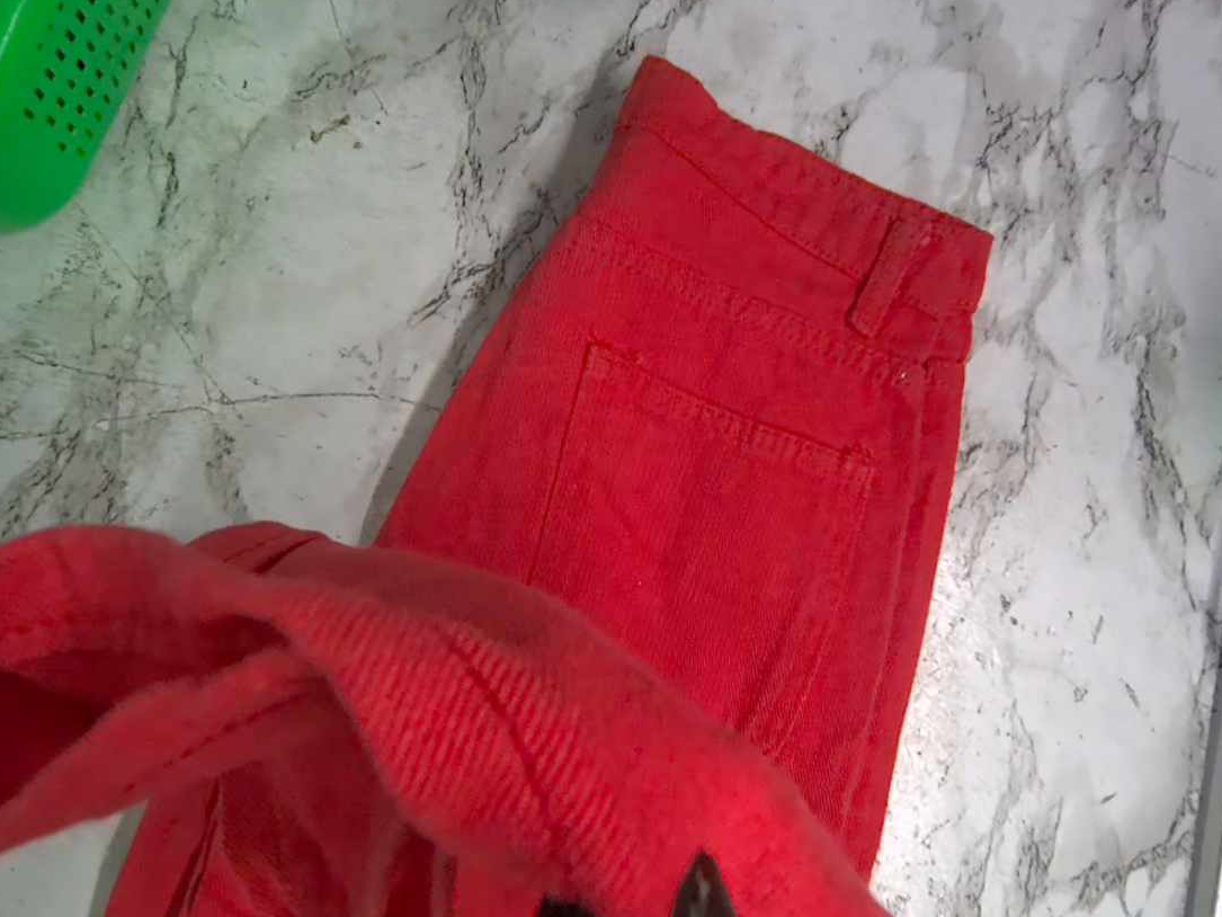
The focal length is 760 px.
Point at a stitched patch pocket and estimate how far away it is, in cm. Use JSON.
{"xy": [697, 544], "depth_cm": 29.1}
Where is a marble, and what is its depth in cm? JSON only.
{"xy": [186, 361], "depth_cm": 29.2}
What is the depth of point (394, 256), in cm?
30.6
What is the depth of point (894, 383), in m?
0.30
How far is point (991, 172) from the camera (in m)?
0.34
